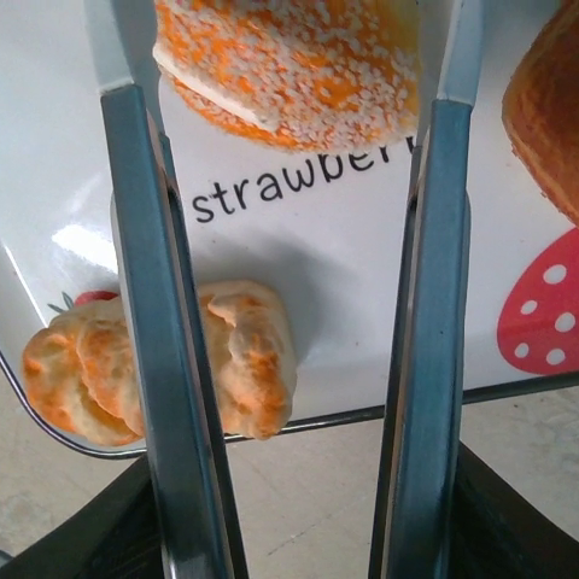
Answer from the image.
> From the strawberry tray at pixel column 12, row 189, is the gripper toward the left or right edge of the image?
Right
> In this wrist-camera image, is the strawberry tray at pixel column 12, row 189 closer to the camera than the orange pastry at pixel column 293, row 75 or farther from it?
Farther
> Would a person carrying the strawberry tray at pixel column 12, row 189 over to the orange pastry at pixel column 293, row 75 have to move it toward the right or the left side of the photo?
Right
